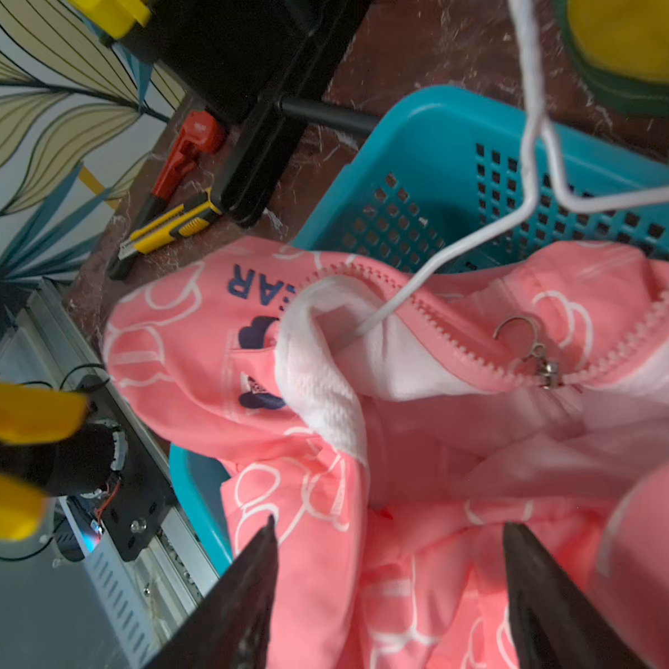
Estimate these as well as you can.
> Vertical offset of the basket at (430, 144) w.r.t. gripper axis, end-effector frame.
[A] up: 80 mm
[B] down: 80 mm
[A] up: 80 mm
> is the basket at (430, 144) left of the jaws
[A] Yes
[B] No
[B] No
> Along the approach axis only, how far from the fingertips to the pink jacket at (501, 463)?
[A] 65 mm
[B] 35 mm
[A] 65 mm
> Should the hand be moved left or right to match up with the pink jacket at (501, 463)?
[A] left
[B] right
[B] right
